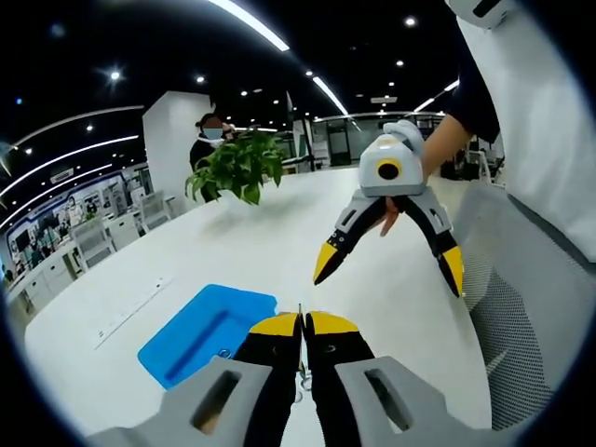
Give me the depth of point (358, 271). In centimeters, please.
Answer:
33.2 cm
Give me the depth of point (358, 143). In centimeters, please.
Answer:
533.6 cm
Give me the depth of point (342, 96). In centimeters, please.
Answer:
440.4 cm
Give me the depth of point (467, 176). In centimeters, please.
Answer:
366.4 cm
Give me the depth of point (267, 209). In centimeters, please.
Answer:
81.2 cm
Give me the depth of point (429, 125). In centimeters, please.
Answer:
456.0 cm
